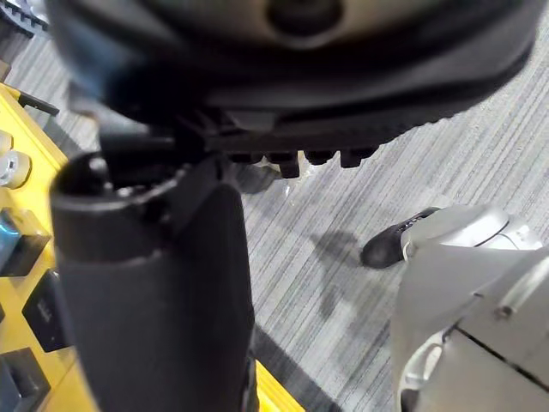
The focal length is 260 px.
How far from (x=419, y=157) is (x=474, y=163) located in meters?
0.113

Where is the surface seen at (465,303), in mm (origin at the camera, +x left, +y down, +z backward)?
(-75, 37, -105)

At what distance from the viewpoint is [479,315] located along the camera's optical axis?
9.0 centimetres

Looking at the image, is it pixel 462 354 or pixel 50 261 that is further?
pixel 50 261

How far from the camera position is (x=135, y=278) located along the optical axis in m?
0.047

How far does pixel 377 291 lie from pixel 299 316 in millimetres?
200

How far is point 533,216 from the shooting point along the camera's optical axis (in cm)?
54.5

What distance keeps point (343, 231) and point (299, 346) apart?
30.8 cm

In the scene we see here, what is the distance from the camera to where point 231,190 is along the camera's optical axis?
66 millimetres

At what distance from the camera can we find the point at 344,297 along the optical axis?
633 mm

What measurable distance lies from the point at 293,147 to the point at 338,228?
0.594 metres

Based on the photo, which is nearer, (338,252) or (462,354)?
(462,354)

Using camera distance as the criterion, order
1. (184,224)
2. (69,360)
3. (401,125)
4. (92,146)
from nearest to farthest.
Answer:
(184,224) < (401,125) < (69,360) < (92,146)

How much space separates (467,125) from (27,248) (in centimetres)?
100.7

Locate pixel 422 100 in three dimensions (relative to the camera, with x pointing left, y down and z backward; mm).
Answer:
(-35, -27, -64)

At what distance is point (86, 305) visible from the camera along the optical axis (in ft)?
0.148

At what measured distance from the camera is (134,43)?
51 mm

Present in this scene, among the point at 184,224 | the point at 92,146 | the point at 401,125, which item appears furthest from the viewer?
the point at 92,146

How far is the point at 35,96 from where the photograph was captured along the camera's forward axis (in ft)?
3.329

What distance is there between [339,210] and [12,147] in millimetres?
828

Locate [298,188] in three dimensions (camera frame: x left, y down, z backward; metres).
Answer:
(-0.049, -0.062, -0.686)

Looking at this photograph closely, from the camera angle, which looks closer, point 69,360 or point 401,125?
point 401,125

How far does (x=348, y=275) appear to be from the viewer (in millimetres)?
635
